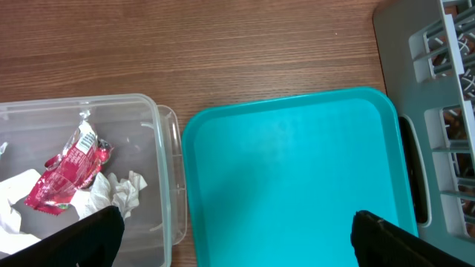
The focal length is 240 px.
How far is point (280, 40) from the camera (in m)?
0.355
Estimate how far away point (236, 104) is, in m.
0.331
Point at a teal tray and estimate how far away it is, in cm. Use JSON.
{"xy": [294, 158], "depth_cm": 34.3}
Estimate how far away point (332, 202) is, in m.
0.341
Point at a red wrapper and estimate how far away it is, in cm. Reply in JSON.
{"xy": [73, 167], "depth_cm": 29.7}
